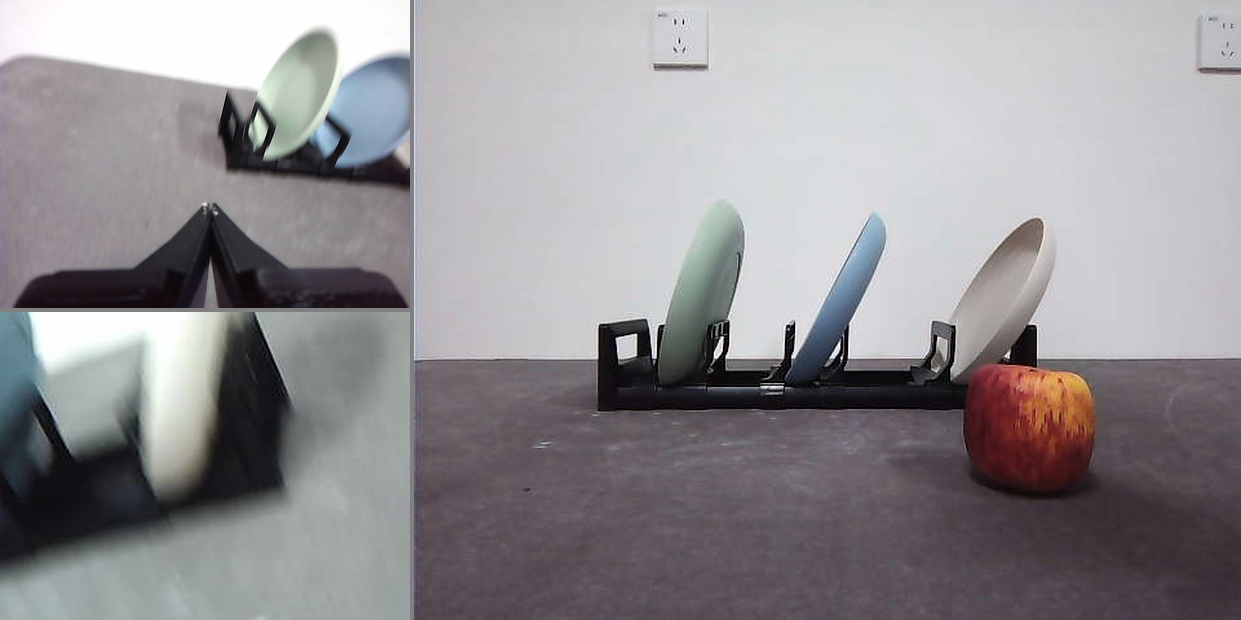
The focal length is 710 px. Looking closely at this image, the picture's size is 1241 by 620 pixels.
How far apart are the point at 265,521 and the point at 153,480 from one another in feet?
0.231

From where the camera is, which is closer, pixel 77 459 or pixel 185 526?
pixel 185 526

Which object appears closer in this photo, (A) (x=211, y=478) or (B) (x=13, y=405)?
(A) (x=211, y=478)

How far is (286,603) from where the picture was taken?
355mm

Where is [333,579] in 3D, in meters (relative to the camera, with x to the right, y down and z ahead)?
(0.065, 0.058, 0.354)

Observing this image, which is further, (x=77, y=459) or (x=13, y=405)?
(x=77, y=459)

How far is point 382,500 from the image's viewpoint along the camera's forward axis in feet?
1.279

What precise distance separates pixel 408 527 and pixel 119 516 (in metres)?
0.190

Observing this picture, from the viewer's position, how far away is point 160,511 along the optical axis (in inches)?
17.90

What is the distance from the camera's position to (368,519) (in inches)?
15.05

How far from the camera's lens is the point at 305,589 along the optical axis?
0.358m

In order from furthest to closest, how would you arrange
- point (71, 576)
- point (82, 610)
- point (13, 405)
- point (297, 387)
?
1. point (297, 387)
2. point (13, 405)
3. point (71, 576)
4. point (82, 610)

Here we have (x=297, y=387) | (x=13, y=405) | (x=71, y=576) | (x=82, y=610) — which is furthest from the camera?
(x=297, y=387)

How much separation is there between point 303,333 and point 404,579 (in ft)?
1.146

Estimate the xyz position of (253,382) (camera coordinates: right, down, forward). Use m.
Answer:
(0.030, -0.051, 0.439)

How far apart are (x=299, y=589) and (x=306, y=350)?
295 millimetres

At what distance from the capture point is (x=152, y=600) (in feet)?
1.334

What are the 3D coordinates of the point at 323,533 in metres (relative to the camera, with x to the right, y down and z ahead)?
(0.066, 0.038, 0.388)

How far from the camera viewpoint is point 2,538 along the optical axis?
1.608 feet

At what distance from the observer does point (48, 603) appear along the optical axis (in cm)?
44.9

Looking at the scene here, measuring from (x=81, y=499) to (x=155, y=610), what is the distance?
0.166 m

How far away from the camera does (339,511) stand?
1.307ft

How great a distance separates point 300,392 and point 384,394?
7.6 centimetres
